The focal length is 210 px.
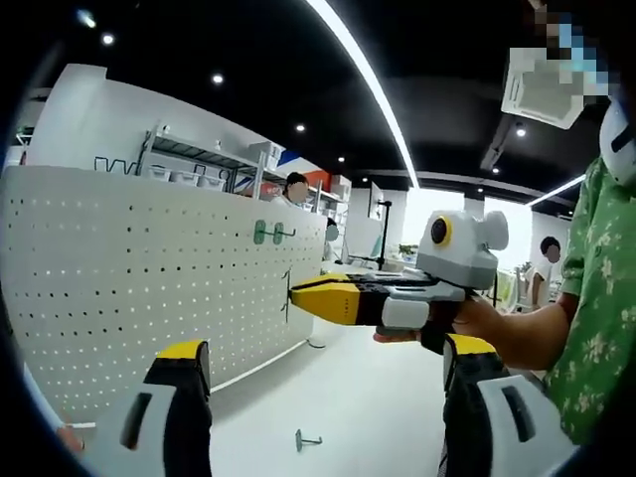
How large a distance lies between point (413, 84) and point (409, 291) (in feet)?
9.226

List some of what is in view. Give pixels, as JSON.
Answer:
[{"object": "curved white perforated pegboard wall", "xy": [129, 288]}]

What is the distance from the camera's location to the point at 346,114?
113.07 inches

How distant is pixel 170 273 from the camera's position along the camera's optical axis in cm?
23.1

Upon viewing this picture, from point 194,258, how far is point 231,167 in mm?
2936

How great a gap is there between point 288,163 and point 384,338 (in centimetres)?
418.7

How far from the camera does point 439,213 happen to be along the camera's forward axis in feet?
0.558

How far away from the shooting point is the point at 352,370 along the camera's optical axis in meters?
0.457

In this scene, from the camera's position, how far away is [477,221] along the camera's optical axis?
139mm

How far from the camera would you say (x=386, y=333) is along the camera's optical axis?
214 millimetres

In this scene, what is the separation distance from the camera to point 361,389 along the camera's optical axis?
38.4cm

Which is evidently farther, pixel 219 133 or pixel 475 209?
pixel 475 209

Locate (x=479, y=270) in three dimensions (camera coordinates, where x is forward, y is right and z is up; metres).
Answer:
(0.137, 0.128, -0.022)

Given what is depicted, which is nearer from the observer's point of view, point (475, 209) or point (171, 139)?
point (171, 139)

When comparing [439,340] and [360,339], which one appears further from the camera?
[360,339]

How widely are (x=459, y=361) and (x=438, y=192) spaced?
20.302ft

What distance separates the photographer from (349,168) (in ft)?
17.408

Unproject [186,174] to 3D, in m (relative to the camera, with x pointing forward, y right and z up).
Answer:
(1.737, -1.403, 0.710)
